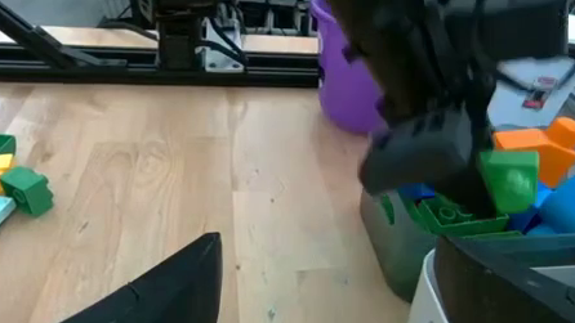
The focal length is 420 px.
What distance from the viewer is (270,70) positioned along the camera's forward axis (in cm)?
56.9

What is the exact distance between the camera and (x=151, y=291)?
7.3 centimetres

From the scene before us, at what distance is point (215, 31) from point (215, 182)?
25.7 cm

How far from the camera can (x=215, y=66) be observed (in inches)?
21.83

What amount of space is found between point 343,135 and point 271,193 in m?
0.136

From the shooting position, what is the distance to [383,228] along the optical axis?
0.322m

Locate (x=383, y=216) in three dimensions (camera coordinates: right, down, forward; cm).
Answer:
(7.4, 4.3, 32.1)

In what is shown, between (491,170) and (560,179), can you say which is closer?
(491,170)

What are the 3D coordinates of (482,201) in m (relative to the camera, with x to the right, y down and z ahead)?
(0.128, 0.026, 0.272)

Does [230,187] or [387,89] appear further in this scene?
[230,187]

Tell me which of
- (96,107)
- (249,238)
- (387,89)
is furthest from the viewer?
(96,107)

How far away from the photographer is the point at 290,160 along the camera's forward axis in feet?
1.456

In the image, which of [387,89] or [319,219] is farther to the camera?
[319,219]

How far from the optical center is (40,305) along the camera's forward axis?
28.3cm

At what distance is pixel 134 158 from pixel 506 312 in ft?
1.306

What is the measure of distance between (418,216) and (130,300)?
10.38 inches

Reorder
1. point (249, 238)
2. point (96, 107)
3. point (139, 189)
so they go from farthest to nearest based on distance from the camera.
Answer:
point (96, 107), point (139, 189), point (249, 238)

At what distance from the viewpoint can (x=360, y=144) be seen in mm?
478

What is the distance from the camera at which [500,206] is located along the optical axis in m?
0.279

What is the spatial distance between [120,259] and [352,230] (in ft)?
0.631

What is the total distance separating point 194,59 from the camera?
21.39 inches

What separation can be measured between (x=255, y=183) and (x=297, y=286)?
0.124m

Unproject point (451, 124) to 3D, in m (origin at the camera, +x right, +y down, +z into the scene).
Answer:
(0.080, -0.018, 0.203)
